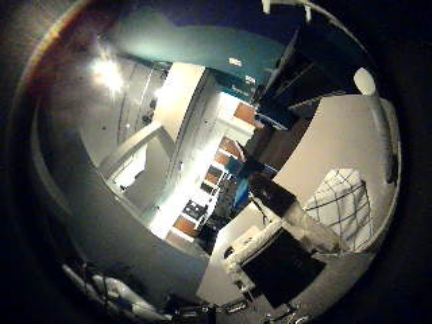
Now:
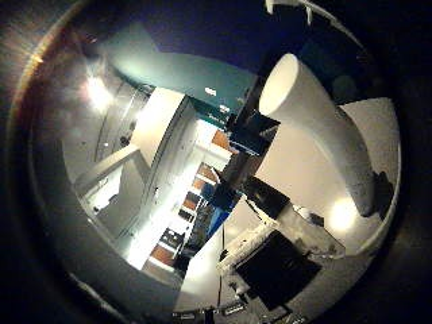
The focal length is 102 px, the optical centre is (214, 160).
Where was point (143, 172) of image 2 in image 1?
[168, 148]
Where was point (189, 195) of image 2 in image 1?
[211, 169]
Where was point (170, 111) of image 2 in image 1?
[192, 85]
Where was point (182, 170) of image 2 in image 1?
[205, 145]
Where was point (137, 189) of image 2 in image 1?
[161, 165]
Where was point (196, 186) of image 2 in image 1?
[218, 161]
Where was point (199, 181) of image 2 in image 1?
[220, 155]
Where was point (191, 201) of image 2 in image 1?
[212, 175]
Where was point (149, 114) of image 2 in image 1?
[168, 90]
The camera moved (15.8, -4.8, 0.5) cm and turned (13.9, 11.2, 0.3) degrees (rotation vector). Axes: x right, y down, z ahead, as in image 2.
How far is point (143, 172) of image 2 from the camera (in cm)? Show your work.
Same point in image 1: (168, 148)
Lens distortion: too large to triangulate
Estimated depth ≈ 343.0 cm
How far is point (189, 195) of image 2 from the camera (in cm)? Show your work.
Same point in image 1: (211, 169)
Lens distortion: small
Without the rotation = (211, 169) rotated by (-13.9, -11.2, -0.3) degrees = (190, 196)
Parallax in x = 190 − 189 = 1 px, too small to triangulate
Estimated depth ≈ 590.3 cm
